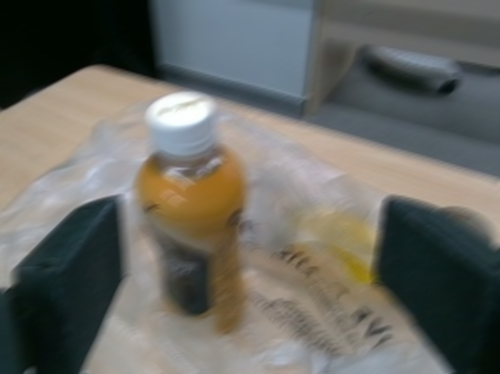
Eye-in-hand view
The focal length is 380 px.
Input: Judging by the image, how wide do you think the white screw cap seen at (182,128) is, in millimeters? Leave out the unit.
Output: 28
